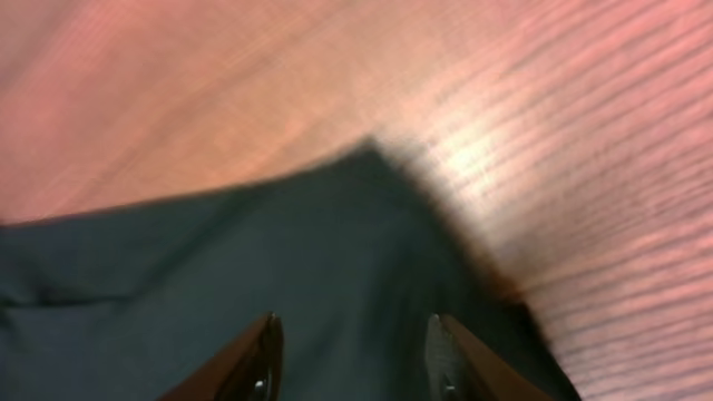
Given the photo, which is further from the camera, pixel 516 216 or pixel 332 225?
pixel 332 225

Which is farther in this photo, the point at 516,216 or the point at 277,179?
the point at 277,179

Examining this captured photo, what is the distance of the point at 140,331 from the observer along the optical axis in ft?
0.926

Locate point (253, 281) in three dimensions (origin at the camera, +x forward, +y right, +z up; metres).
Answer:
(0.243, -0.067, -0.055)

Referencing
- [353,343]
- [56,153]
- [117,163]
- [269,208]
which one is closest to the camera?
[353,343]

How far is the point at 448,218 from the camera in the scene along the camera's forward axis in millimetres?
207

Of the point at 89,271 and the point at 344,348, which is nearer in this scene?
the point at 344,348

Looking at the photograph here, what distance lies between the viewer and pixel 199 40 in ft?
0.885

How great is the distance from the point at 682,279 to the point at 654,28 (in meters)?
0.120

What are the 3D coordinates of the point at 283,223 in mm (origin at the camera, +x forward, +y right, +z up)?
(236, -45, -16)

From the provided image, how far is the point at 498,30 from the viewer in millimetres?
197

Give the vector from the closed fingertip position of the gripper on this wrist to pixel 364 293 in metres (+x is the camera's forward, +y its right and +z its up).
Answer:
(0.122, 0.007, -0.022)

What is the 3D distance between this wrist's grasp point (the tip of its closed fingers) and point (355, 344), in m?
0.133

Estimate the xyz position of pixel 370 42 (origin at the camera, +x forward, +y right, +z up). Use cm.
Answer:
(22.3, 1.1, 9.7)

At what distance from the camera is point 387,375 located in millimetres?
210

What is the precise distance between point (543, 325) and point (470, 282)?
4.2cm

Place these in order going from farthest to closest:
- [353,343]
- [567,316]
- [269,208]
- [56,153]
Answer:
[56,153]
[269,208]
[353,343]
[567,316]

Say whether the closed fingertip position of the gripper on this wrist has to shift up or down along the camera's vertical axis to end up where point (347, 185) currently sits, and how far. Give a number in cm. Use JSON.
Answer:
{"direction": "up", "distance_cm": 4.3}

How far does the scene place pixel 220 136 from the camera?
263 millimetres

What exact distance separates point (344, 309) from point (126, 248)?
0.196 metres

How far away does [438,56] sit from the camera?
0.683ft

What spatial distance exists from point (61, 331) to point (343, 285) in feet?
0.912

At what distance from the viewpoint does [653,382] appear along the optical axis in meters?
0.173

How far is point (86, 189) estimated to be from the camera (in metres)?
0.313

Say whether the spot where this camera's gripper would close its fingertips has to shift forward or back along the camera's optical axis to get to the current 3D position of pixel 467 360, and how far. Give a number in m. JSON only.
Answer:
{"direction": "back", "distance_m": 0.029}

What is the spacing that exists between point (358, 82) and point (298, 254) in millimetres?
115

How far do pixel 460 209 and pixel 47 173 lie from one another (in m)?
0.369
